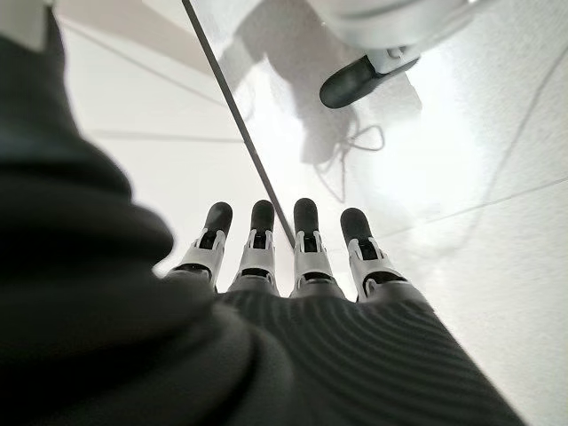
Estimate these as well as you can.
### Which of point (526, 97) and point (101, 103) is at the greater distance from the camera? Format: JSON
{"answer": "point (526, 97)"}

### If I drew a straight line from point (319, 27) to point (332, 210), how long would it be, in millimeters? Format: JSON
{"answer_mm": 338}

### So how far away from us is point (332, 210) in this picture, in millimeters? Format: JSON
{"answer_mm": 530}

